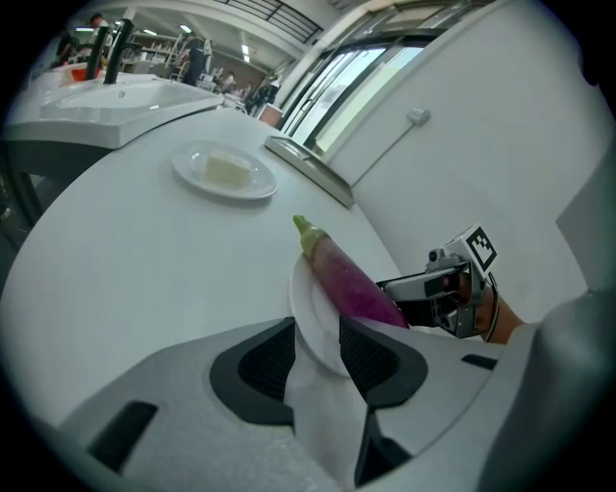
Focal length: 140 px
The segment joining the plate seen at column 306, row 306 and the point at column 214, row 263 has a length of 9 centimeters.
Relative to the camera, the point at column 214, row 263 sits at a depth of 10 centimeters.
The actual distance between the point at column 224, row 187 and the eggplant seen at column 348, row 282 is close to 17 centimeters.
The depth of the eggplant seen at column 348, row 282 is 13 centimeters.
